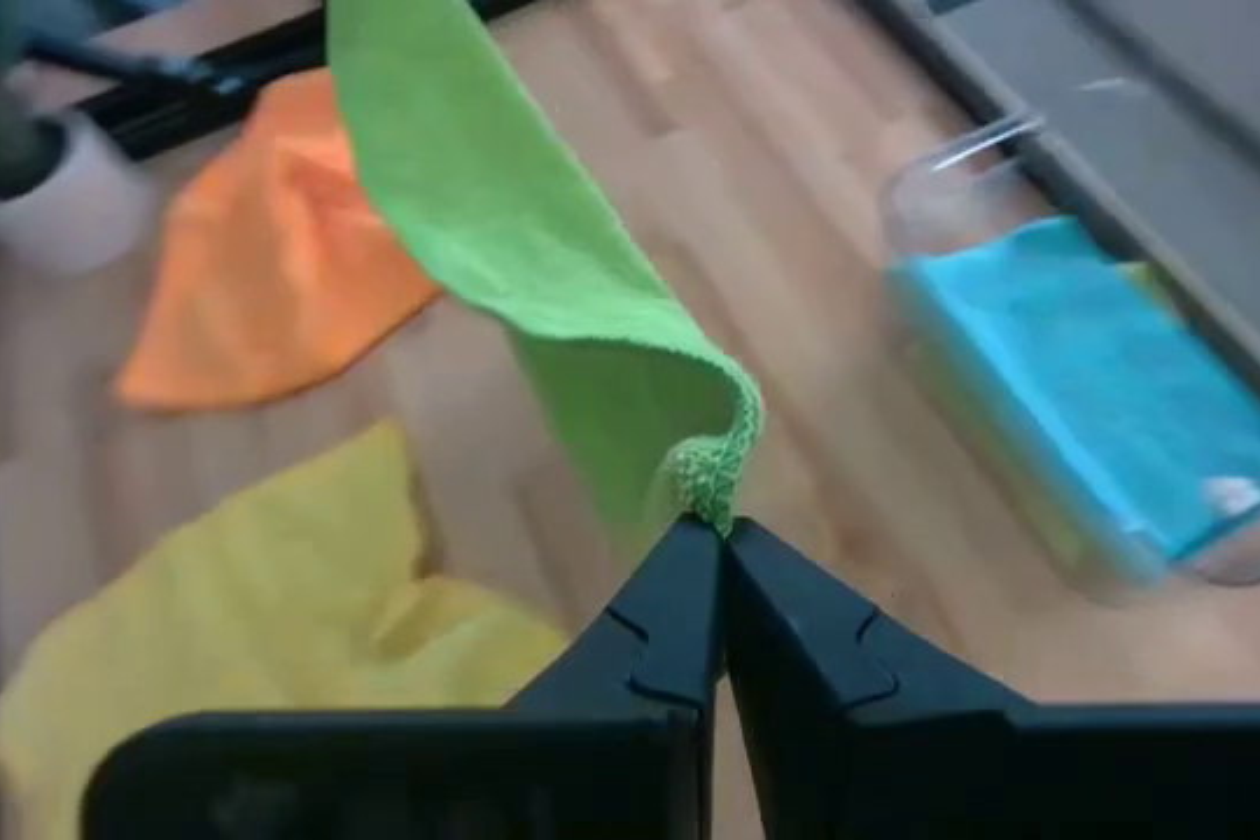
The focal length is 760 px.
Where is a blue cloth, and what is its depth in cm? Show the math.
Location: (1104, 386)
Endpoints: (957, 252), (1243, 523)
Size in pixels = √((1243 − 957)² + (523 − 252)²) = 394 px
Real size ≈ 20.6 cm
Depth = focal length × real size ÷ size in pixels = 760 × 20.6 ÷ 394 = 39.7 cm
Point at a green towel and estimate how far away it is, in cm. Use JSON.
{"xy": [488, 199], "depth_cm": 15.6}
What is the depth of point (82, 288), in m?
0.566
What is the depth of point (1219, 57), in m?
0.554
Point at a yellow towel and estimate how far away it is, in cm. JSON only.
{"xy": [271, 614], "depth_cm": 42.6}
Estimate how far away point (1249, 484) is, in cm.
38.7
